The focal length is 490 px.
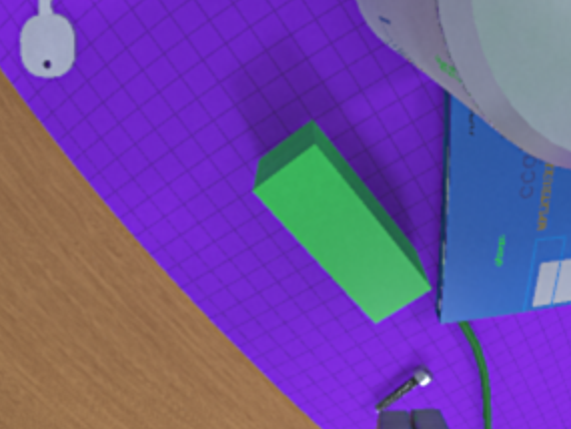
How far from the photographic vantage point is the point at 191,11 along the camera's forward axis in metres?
0.176

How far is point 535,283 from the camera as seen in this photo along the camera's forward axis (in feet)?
0.712

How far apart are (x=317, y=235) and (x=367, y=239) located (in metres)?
0.019

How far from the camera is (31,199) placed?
37.01 inches

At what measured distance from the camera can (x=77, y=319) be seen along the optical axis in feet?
3.543

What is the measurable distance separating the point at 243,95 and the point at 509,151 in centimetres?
11.1

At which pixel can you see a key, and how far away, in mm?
[49,31], 176 mm

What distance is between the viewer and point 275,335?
24.6 centimetres

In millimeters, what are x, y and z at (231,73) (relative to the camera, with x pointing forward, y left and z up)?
(187, 21, 55)

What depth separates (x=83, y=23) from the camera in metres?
0.178

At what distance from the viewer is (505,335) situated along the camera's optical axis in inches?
9.68

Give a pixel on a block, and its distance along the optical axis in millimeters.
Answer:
(339, 223), 181 millimeters

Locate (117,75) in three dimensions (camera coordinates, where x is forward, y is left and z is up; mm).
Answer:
(188, 69, 56)

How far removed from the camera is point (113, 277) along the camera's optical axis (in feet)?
3.350

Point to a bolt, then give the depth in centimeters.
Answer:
(417, 375), 24.7 centimeters
